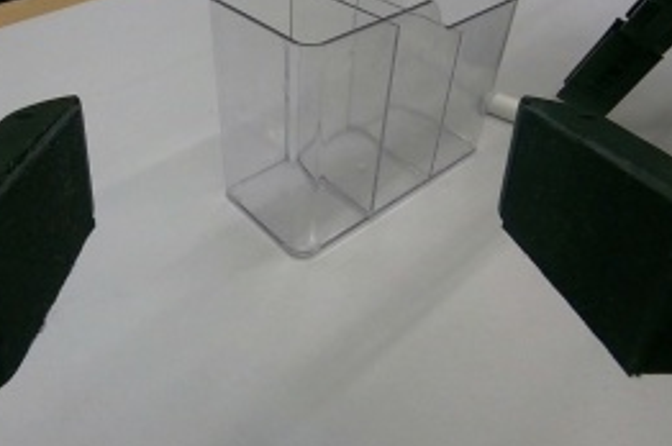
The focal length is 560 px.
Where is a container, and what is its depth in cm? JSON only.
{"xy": [360, 34], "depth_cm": 19.0}
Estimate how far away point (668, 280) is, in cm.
7.1
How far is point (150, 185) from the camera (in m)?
0.283
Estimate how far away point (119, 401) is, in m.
0.191
